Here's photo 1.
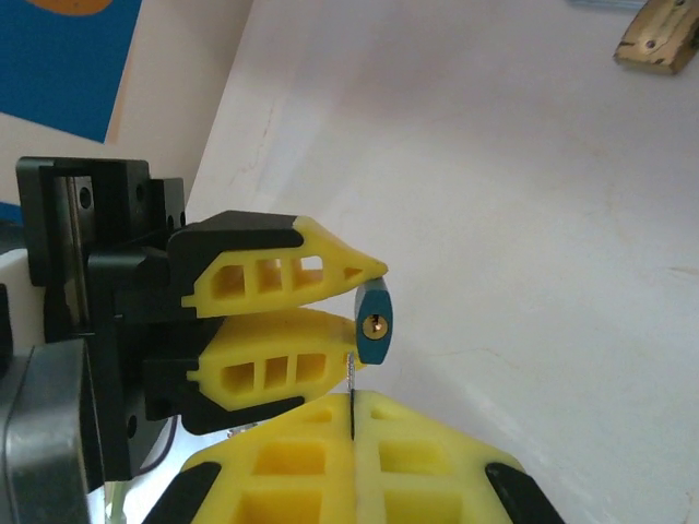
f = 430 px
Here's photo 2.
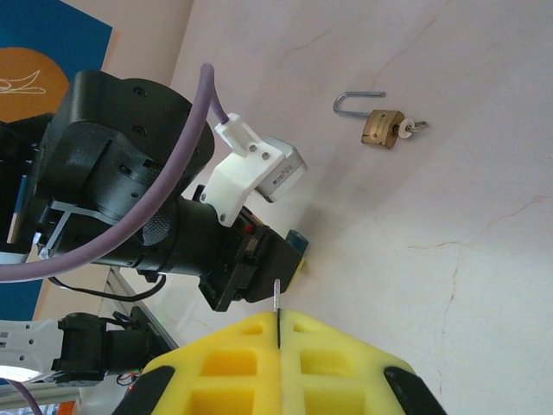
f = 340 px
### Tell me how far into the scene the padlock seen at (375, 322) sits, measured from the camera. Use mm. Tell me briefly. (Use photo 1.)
The estimated depth of the padlock seen at (375, 322) from the camera is 134 millimeters.

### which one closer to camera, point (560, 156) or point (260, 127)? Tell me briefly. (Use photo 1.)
Between point (560, 156) and point (260, 127), the one more in the foreground is point (560, 156).

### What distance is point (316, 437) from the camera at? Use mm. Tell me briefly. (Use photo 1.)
The camera is separated from point (316, 437) by 72 millimeters.

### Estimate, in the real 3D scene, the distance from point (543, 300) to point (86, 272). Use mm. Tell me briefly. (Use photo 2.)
A string stretched from point (543, 300) to point (86, 272) would measure 804 millimeters.

